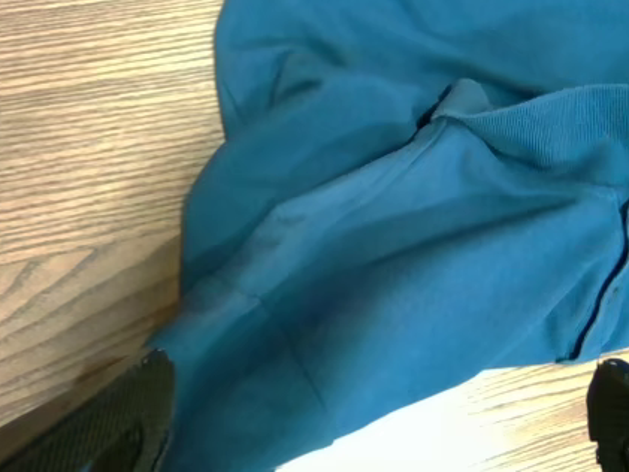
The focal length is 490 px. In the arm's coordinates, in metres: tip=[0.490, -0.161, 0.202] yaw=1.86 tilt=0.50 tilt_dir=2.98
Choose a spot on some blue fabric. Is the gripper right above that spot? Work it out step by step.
Blue fabric: at (574, 97)
Where the gripper would land: (308, 263)
Error right in the picture: about 0.137 m
Error up in the picture: about 0.092 m
Picture right, in the arm's axes = (cos(yaw), sin(yaw)) = (cos(1.86), sin(1.86)) = (-0.285, 0.958)
Picture up, in the arm's axes = (-sin(yaw), cos(yaw)) = (-0.958, -0.285)
Move = error right * picture right + error up * picture up = 0.137 * (-0.285, 0.958) + 0.092 * (-0.958, -0.285) = (-0.127, 0.105) m
Goal = tip + move = (0.490, -0.161) + (-0.127, 0.105) = (0.363, -0.056) m
Distance to move = sqrt((-0.127)^2 + 0.105^2) = 0.165 m
Lined up (within 0.02 m)? 0.165 >= 0.02, so no
